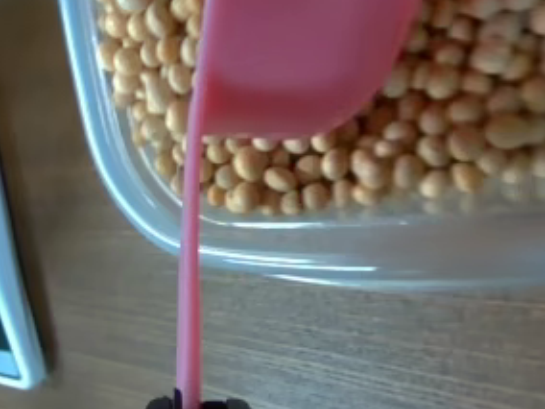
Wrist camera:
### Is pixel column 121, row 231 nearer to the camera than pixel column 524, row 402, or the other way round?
Pixel column 524, row 402

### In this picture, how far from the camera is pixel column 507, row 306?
Approximately 7.0 inches

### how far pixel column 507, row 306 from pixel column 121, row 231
Approximately 6.2 inches

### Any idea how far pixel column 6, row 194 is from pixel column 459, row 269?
Approximately 10.6 inches

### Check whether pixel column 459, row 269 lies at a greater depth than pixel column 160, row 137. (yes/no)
No

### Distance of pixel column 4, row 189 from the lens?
Approximately 12.4 inches

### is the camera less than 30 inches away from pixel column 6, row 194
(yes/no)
Yes

